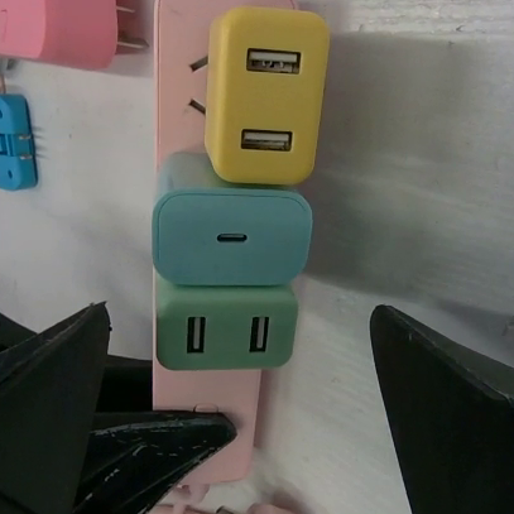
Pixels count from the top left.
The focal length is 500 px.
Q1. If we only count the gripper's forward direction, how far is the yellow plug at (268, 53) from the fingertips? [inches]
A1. The approach-axis offset between the TCP and the yellow plug at (268, 53) is 1.0 inches.

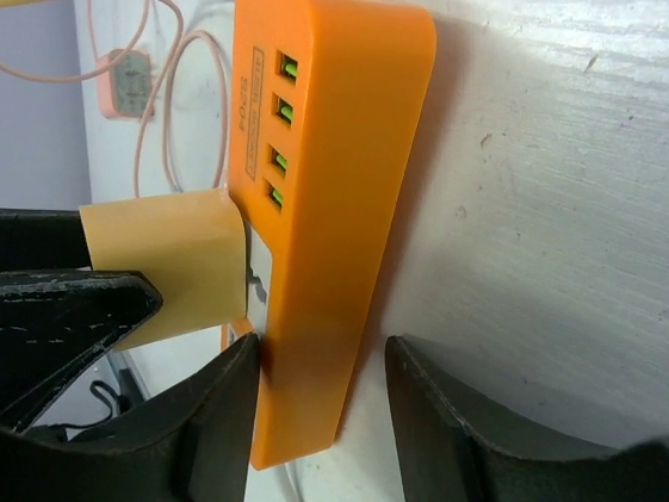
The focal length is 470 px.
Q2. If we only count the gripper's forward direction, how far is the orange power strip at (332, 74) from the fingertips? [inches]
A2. The approach-axis offset between the TCP and the orange power strip at (332, 74) is 0.5 inches.

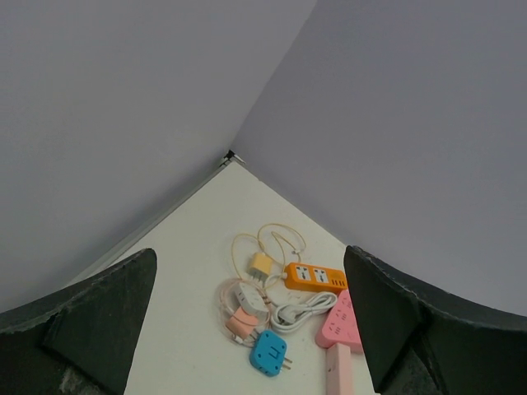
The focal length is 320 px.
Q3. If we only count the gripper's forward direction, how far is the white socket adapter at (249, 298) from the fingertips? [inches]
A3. The approach-axis offset between the TCP and the white socket adapter at (249, 298) is 6.6 inches.

